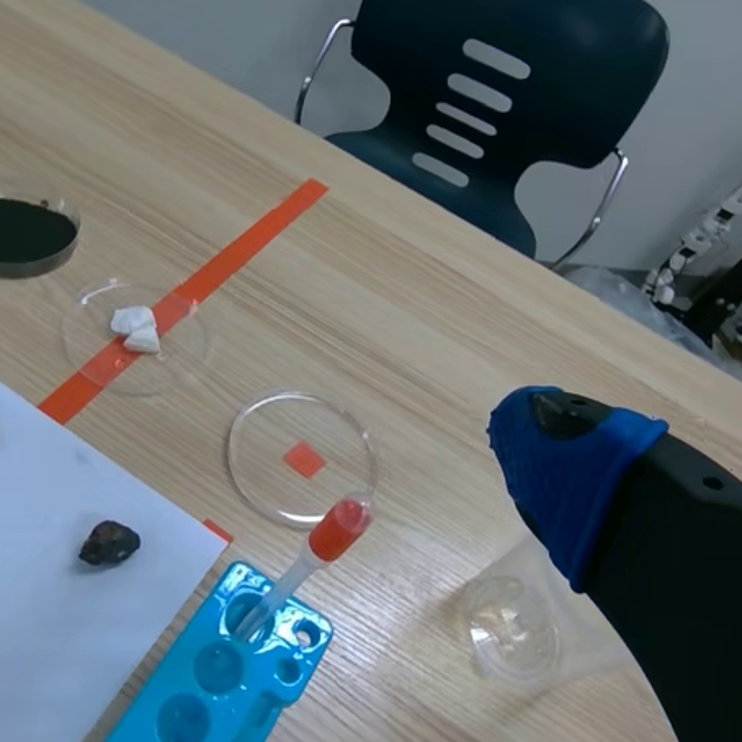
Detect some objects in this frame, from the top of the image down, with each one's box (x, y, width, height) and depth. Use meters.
dark chair: [294, 0, 374, 266]; 1.008 m
clear glass petri dish: [62, 278, 147, 118]; 0.408 m
white stone: [110, 306, 45, 29]; 0.396 m
white stone: [124, 325, 36, 30]; 0.394 m
clear glass petri dish: [227, 391, 152, 139]; 0.386 m
dropper with red bulb: [235, 494, 138, 147]; 0.192 m
dark gray rock: [78, 520, 63, 45]; 0.306 m
clear plastic beaker: [461, 536, 173, 155]; 0.303 m

